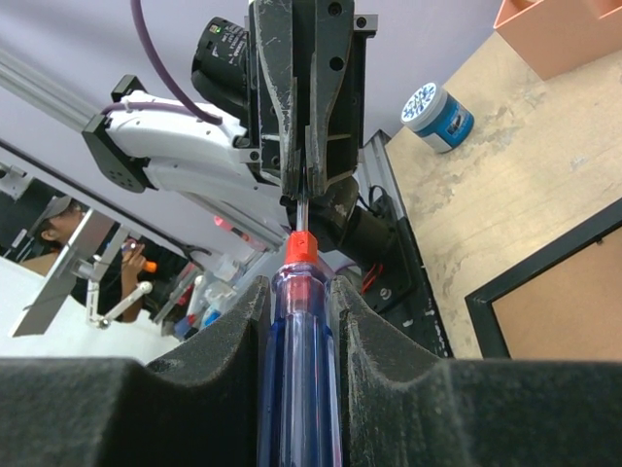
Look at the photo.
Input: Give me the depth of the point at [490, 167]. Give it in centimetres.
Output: about 48 cm
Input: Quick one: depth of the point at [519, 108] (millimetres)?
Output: about 488 mm
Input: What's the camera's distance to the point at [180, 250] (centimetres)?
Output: about 117 cm
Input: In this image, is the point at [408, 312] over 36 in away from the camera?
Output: nope
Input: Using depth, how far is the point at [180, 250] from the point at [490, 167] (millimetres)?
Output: about 903 mm
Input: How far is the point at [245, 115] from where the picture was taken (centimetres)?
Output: about 37 cm
